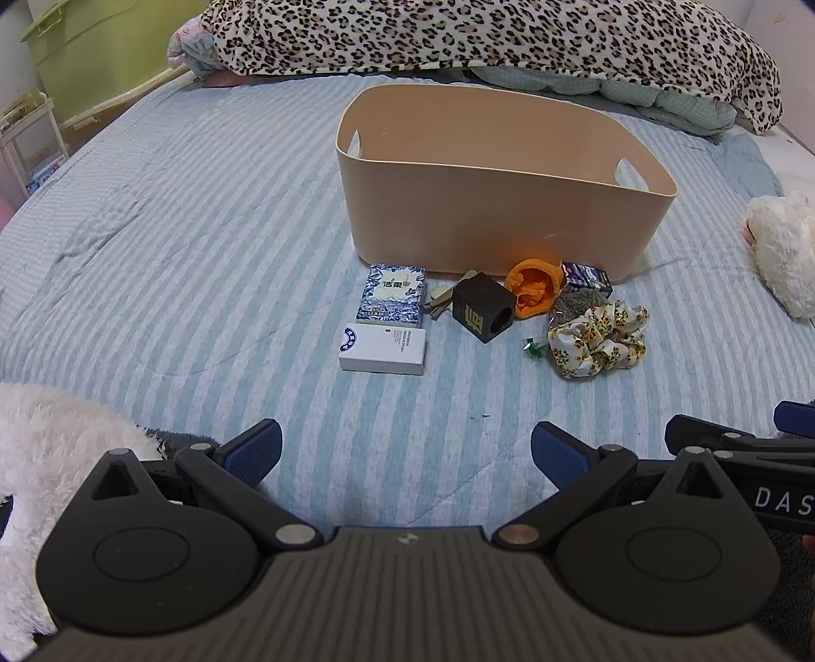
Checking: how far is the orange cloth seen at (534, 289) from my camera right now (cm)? The camera is 30.2 centimeters from the orange cloth seen at (534, 289).
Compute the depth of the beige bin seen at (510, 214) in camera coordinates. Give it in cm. Approximately 26.6 centimeters.
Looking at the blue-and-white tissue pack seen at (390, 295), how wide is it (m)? The blue-and-white tissue pack seen at (390, 295): about 0.046 meters.
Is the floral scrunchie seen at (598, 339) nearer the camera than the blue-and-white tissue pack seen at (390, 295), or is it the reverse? Looks like the floral scrunchie.
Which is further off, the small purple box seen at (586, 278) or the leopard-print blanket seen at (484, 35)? I'd go with the leopard-print blanket.
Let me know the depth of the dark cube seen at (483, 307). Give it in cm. Roughly 27.5 centimeters.
